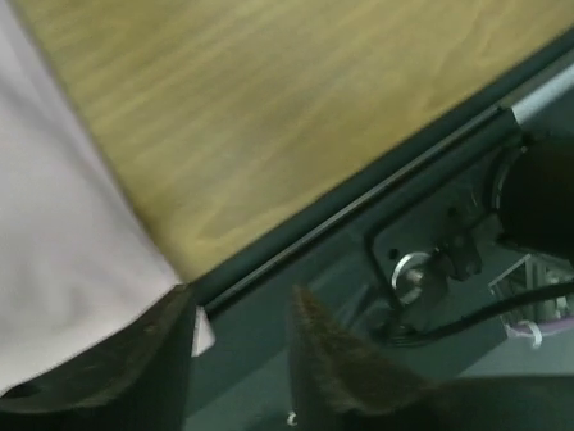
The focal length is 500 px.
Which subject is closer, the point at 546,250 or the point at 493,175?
the point at 546,250

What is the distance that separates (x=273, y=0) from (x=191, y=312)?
5.94 inches

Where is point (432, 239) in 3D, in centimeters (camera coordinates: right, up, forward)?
(7.9, -1.3, 27.8)

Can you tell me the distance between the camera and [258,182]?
242 millimetres

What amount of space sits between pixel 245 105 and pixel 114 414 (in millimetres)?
182

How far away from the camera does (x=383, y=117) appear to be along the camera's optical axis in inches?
10.22

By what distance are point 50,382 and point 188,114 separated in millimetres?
166

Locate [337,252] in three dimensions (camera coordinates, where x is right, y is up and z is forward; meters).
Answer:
(0.027, -0.020, 0.267)

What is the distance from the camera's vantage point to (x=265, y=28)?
0.751 feet

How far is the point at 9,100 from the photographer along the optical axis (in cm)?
19.6

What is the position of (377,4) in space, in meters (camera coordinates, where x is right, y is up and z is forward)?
(0.043, 0.100, 0.246)

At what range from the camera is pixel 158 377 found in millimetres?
96

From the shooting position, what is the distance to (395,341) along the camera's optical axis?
11.10 inches

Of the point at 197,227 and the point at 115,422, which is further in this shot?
the point at 197,227

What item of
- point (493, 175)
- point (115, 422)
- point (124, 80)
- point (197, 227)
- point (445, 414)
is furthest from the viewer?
point (493, 175)

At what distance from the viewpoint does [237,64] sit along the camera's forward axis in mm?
228

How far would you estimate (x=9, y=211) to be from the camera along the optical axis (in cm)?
20.5

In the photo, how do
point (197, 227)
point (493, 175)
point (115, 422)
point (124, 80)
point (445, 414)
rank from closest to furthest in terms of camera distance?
point (445, 414), point (115, 422), point (124, 80), point (197, 227), point (493, 175)

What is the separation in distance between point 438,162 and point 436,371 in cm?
12.6

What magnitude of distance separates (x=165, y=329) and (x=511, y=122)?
24.6 cm

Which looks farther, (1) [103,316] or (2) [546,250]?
(2) [546,250]

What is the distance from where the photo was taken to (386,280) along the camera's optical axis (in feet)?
0.90

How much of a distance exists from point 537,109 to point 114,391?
287 millimetres
